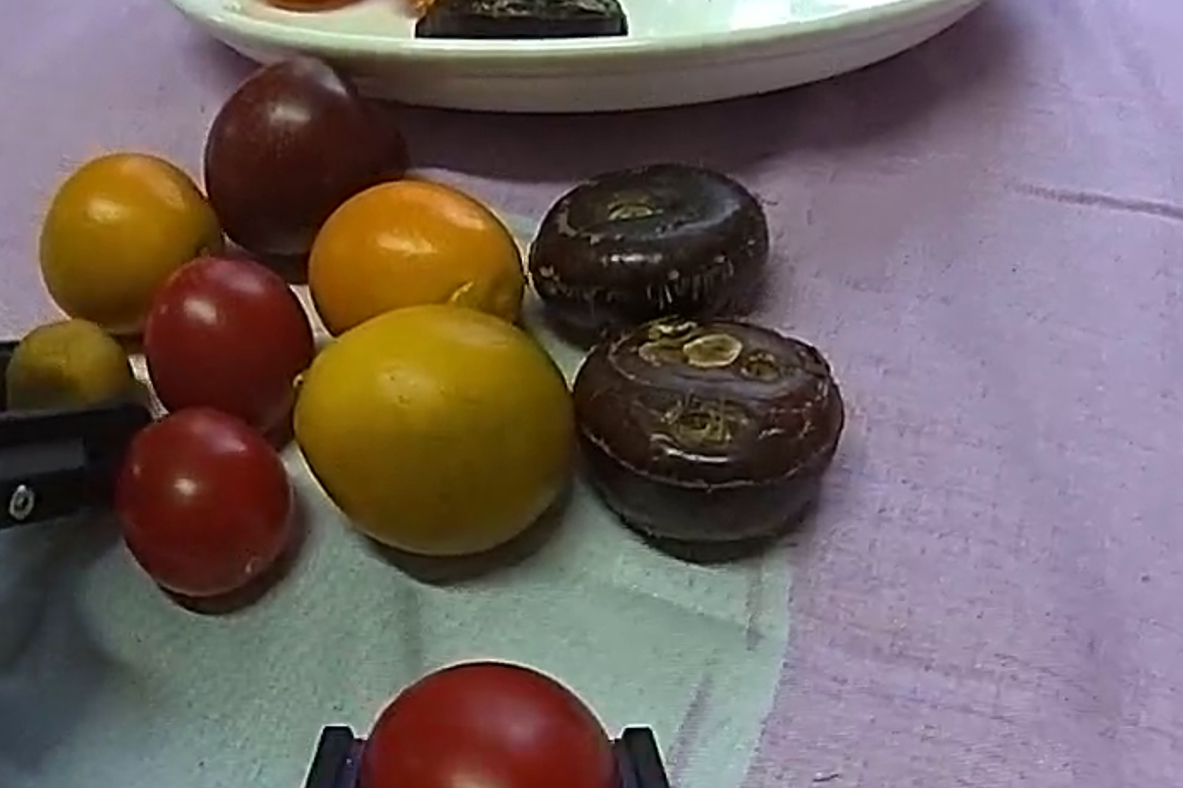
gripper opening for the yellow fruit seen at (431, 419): 0.037 m.
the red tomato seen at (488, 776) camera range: 0.101 m.
